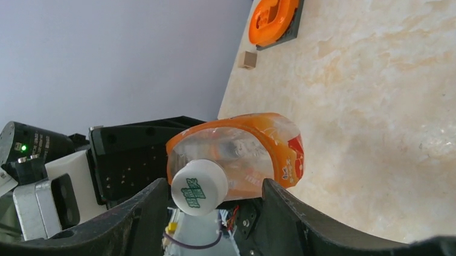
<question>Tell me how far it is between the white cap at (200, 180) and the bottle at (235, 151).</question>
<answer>About 4.7 centimeters</answer>
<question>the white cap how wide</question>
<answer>About 3.3 centimeters</answer>
